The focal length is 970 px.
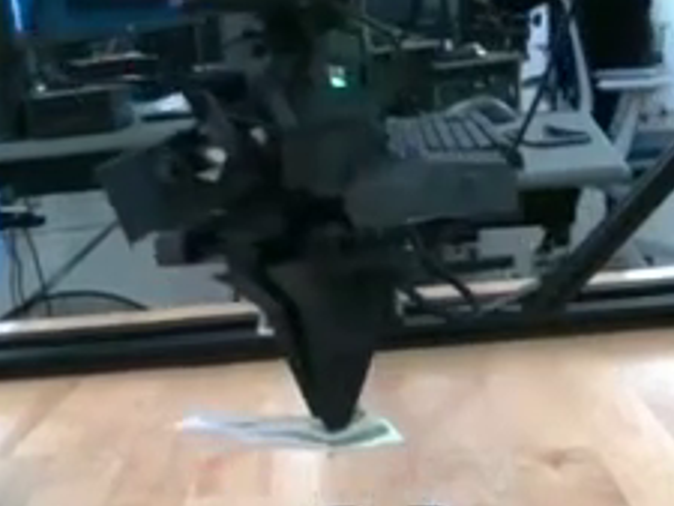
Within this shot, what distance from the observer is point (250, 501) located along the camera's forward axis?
51.9 cm

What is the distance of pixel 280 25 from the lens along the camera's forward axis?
36.6 cm

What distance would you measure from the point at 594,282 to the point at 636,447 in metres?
0.289

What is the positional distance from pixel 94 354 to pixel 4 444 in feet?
0.503

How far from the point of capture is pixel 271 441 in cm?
59.9

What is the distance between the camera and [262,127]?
36.3cm

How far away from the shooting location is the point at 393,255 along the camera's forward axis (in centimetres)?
37.3

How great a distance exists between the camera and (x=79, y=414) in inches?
26.50

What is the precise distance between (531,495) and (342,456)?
4.66 inches

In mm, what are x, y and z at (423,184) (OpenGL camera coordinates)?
(28, 22, -324)

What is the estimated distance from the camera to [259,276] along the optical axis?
1.250 feet

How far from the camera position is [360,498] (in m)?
0.513

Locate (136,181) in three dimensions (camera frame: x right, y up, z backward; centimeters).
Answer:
(-7.2, 2.5, -34.9)

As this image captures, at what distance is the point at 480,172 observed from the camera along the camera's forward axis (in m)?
0.332

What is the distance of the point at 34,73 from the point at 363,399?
72.4 centimetres

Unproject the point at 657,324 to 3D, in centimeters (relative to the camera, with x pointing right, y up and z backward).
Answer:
(24.8, -5.8, -76.6)

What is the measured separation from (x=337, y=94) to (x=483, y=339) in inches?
16.84
